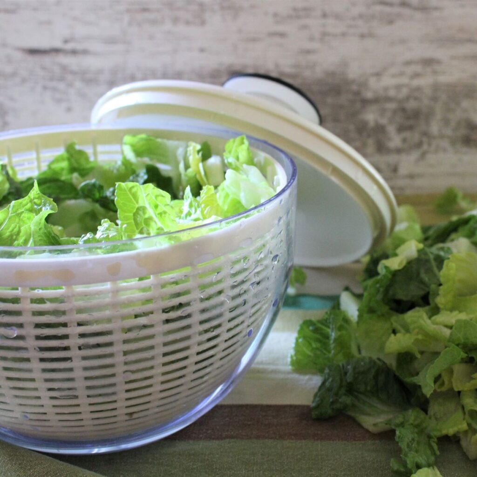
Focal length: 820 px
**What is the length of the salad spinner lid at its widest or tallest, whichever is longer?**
23.8 cm

